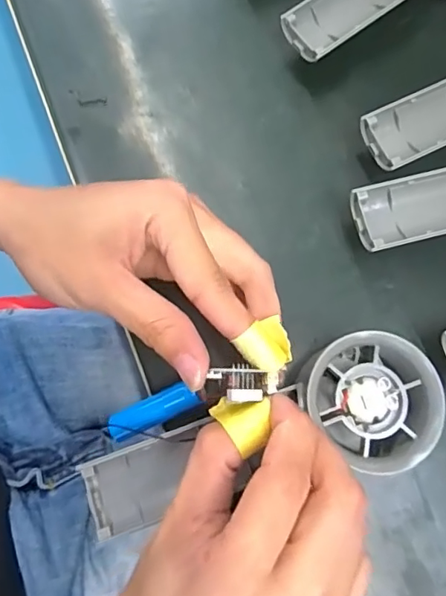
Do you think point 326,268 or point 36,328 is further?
point 36,328

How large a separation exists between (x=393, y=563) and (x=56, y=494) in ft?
0.818

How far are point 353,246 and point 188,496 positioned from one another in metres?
0.162

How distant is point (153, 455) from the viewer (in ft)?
0.821

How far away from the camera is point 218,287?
216 mm

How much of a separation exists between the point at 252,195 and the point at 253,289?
86mm

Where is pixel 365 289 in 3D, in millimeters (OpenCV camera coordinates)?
(79, -6, 289)

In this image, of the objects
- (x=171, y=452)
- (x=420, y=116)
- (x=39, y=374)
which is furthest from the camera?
(x=39, y=374)

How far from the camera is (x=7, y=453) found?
0.417 metres

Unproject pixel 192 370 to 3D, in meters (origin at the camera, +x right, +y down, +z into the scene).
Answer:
(-0.012, 0.027, 0.213)

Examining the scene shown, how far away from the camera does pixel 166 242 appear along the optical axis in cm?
21.4

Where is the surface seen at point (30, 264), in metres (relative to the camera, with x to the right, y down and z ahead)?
(-0.084, -0.016, 0.231)

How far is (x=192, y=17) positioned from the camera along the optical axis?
315mm

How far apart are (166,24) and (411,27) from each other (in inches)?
6.25

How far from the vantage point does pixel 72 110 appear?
0.996 feet

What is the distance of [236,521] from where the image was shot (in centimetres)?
18.5

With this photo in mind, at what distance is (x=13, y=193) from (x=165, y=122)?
10.5 centimetres

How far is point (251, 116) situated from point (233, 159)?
0.105 feet

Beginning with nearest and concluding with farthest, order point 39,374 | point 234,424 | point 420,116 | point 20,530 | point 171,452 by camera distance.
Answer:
point 234,424 → point 171,452 → point 420,116 → point 20,530 → point 39,374

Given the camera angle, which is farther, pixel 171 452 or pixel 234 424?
pixel 171 452

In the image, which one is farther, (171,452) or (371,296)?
(371,296)

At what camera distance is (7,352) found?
0.419 meters

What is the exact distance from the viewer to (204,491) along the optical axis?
0.211 meters
